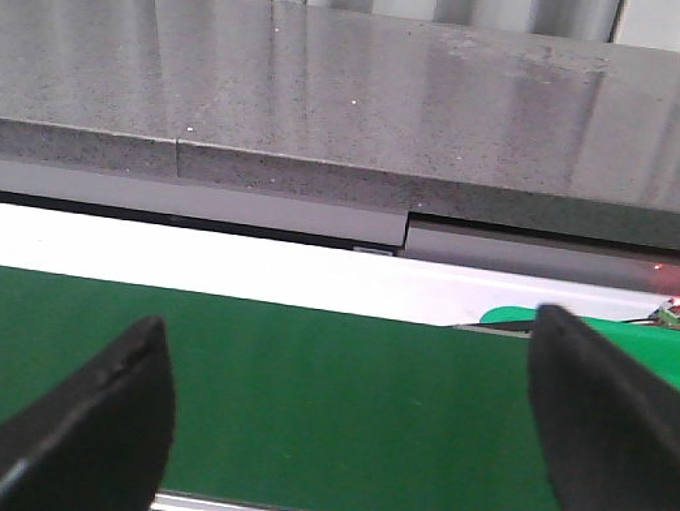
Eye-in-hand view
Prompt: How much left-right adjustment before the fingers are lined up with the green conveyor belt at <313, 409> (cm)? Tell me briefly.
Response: 2.2 centimetres to the left to line up with the green conveyor belt at <313, 409>.

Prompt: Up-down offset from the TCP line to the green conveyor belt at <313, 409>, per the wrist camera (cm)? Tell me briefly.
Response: A correction of 17.7 centimetres down.

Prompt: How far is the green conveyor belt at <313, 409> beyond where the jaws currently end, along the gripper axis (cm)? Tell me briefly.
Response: Still 19.9 centimetres.

